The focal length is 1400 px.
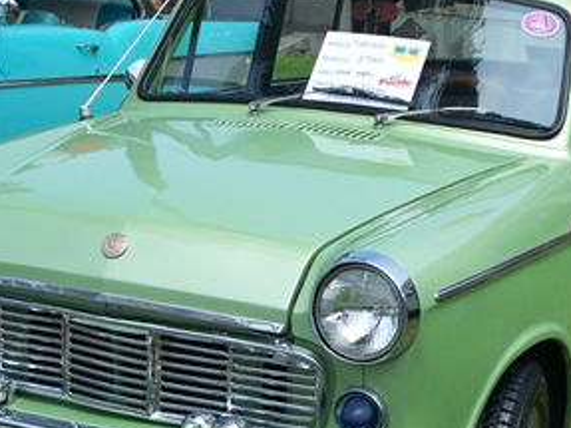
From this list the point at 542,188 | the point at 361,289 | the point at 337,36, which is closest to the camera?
the point at 361,289

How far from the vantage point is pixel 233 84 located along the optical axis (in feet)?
15.4

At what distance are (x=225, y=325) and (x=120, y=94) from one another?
4845 millimetres

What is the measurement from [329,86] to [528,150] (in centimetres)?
72

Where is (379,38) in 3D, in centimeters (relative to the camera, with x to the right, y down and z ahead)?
(29, -55, 440)

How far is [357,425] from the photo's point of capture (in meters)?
3.14

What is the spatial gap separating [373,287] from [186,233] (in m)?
0.51

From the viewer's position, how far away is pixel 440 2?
4362 millimetres

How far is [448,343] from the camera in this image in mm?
3196

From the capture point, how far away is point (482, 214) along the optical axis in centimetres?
348

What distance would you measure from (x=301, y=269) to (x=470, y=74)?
131cm

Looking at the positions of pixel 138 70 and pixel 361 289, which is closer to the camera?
pixel 361 289

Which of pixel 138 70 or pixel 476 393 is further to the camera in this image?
pixel 138 70

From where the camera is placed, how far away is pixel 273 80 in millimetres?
4648

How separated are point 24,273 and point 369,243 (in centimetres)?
86

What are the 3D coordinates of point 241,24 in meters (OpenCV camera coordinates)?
(-0.15, -0.63, 4.74)

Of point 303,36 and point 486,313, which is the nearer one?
point 486,313

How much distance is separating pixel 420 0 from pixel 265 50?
0.61 metres

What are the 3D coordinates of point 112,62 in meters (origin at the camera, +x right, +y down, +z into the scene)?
(-0.94, -0.82, 7.70)

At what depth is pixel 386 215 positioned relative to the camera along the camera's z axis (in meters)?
3.43

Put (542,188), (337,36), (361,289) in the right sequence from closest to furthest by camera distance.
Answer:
1. (361,289)
2. (542,188)
3. (337,36)

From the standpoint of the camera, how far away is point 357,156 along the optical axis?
12.9 ft

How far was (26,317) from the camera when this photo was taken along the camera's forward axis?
11.4 feet
